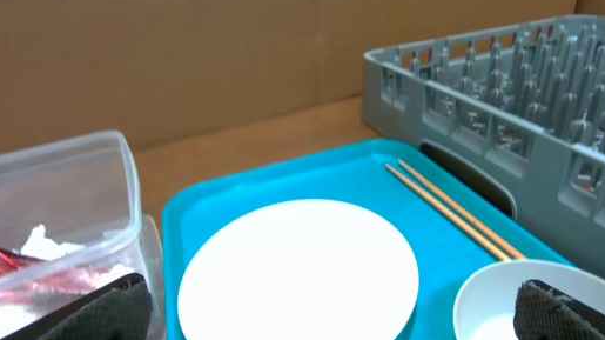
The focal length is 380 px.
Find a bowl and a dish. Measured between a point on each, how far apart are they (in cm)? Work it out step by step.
Bowl: at (486, 298), depth ≈ 26.7 cm
Dish: at (301, 281), depth ≈ 31.6 cm
Gap across the image ≈ 13.5 cm
Depth gap = 31.6 − 26.7 = 4.9 cm
Total distance = √(gap across the image² + depth gap²) = √(13.5² + 4.9²) = 14.4 cm
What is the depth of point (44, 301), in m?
0.218
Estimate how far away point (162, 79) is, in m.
0.548
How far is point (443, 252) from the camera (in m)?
0.342
